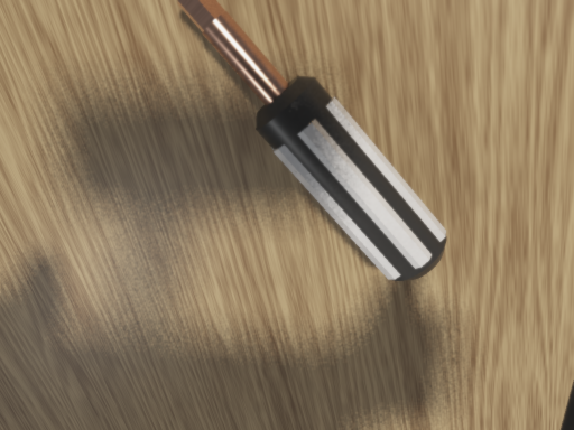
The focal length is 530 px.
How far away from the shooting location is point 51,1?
0.15 m

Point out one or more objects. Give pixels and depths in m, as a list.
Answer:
- screwdriver (330, 155): 0.137 m

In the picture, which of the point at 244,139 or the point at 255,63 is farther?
the point at 244,139

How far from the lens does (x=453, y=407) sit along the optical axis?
0.660ft

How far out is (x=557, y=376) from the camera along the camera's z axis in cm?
18.4

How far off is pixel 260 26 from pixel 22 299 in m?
0.15

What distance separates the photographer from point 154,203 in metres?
0.18

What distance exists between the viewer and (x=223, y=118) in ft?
0.53

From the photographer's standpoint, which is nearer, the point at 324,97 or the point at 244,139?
the point at 324,97

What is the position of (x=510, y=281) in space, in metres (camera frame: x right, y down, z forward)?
(0.071, 0.021, 0.170)

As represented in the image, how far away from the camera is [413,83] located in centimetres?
14.6

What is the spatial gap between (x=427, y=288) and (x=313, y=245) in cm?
4.0

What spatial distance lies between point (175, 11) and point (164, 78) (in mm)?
20

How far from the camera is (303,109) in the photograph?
0.14m

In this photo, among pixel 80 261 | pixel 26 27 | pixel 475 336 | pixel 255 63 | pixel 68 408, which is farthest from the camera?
pixel 68 408

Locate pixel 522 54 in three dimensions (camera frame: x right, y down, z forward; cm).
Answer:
(6.0, -4.1, 13.7)

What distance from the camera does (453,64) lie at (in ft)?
0.46

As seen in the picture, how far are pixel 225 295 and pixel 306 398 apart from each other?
5.7 centimetres
